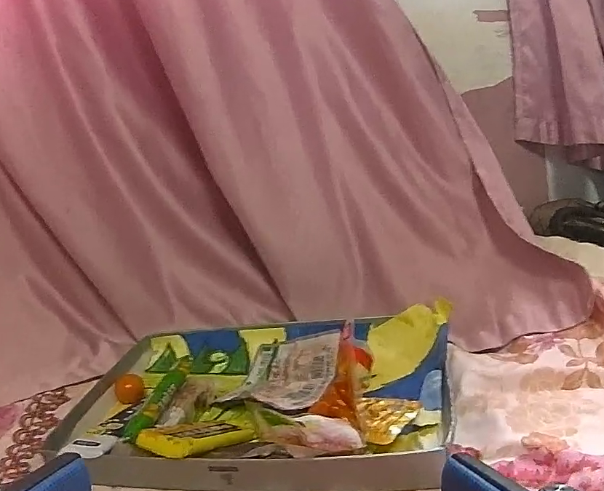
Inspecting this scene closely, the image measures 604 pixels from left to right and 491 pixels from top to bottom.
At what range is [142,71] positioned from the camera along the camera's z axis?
697 mm

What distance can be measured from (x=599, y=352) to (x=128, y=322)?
586 millimetres

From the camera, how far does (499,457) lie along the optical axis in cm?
38.6

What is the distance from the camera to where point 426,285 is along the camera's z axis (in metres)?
0.681

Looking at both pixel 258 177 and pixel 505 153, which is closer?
pixel 258 177

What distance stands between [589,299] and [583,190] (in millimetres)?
516

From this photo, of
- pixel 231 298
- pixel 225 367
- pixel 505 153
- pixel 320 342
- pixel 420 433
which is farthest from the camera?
pixel 505 153

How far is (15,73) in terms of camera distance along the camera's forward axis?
2.025 feet

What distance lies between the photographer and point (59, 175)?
0.660 metres

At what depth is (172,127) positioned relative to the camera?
0.713 m

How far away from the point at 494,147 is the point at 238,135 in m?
0.466

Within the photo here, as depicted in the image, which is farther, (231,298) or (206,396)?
(231,298)

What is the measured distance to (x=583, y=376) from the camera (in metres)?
0.455

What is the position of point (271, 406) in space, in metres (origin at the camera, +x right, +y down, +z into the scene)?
(-0.025, 0.133, 0.438)

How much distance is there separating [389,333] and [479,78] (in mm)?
519

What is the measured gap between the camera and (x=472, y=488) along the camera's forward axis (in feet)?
0.346

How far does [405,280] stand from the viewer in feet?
2.266

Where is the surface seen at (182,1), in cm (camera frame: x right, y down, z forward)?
(-14.3, -31.2, 62.7)

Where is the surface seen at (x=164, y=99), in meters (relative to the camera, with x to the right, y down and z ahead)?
(-0.181, -0.202, 0.705)

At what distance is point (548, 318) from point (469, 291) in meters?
0.119

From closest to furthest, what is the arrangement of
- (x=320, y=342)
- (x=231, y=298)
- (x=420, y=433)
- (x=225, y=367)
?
(x=420, y=433) → (x=320, y=342) → (x=225, y=367) → (x=231, y=298)

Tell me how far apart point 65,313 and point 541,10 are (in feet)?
3.025

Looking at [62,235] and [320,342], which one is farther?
[62,235]
